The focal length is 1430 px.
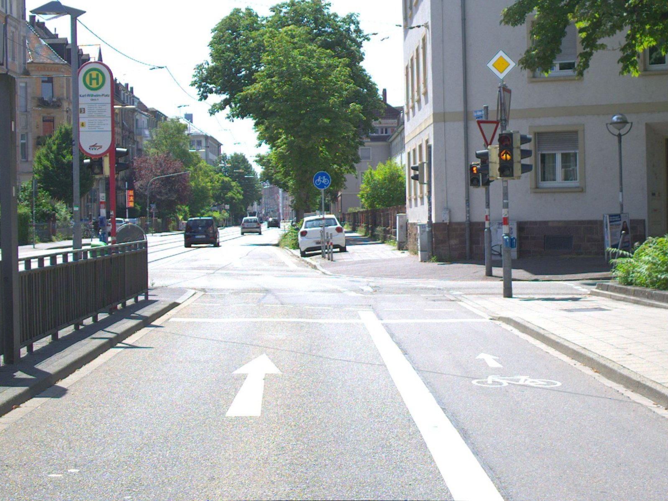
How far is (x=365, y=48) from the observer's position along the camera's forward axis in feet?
260

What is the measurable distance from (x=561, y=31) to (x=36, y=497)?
2654cm

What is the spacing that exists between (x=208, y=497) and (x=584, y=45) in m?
32.3

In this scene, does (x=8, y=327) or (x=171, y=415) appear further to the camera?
(x=8, y=327)

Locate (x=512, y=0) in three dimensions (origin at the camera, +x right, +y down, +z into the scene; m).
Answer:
(4.87, -6.78, 39.11)

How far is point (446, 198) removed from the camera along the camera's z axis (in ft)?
131

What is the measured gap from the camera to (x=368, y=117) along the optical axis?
75048mm

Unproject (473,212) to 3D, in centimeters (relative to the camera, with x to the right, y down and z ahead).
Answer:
(388, -106, 3974)

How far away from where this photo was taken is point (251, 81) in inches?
3122

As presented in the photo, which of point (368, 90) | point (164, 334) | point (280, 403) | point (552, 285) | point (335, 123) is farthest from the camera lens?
point (368, 90)

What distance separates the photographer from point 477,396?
12.2 meters

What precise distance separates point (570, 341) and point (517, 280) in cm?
1560

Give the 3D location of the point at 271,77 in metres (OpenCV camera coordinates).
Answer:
(-3.37, -9.24, 76.63)

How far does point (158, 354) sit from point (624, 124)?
24.5m

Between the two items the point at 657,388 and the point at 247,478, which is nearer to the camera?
the point at 247,478

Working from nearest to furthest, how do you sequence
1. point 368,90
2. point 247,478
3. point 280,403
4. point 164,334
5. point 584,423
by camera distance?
point 247,478, point 584,423, point 280,403, point 164,334, point 368,90

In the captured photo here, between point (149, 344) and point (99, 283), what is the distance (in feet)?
4.03

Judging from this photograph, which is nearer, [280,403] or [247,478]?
[247,478]

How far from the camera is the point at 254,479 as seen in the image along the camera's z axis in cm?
823

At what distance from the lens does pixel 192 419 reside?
427 inches

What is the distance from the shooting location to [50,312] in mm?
14718

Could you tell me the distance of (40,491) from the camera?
796 cm

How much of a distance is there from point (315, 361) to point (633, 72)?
81.6 ft
